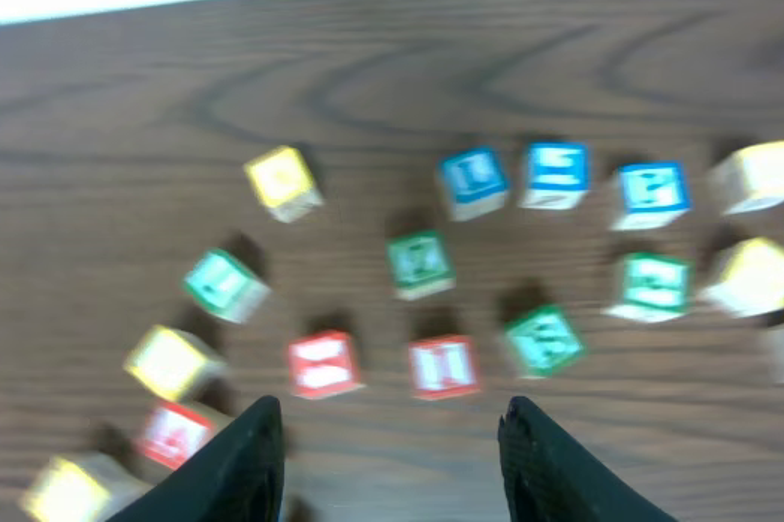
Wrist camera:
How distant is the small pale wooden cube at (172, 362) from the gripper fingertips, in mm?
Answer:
211 mm.
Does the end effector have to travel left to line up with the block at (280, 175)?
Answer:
Yes.
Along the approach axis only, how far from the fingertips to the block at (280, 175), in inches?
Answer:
8.4 in.
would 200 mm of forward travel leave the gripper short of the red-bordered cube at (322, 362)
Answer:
No.
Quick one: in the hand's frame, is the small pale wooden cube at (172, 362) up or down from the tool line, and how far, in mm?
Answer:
Down by 100 mm.
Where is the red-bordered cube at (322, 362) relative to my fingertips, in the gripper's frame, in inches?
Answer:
Left by 1.4 in, down by 3.8 in, forward by 5.4 in.
